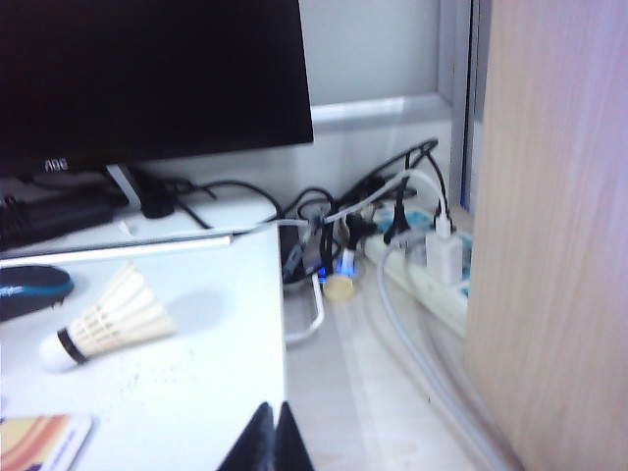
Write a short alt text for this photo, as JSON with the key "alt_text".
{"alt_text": "A desk with a monitor, a shuttlecock on a white surface, and tangled cables plugged into a power strip"}
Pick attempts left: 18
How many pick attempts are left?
There are 18 pick attempts left.
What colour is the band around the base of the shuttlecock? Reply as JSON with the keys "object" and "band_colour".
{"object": "shuttlecock", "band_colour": "black"}
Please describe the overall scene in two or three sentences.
A desk is seen from close up, with a dark monitor at the back left and a white surface below it holding a few small items, including a shuttlecock. To the right, a tangle of cables leads to a power strip with plugs in it, beside a light wood-coloured panel. The tip of a dark gripper shows at the bottom edge.
Which is farther from the spot the photo was taken from, point (x=418, y=30) or the power strip @ (x=423, y=270)?
point (x=418, y=30)
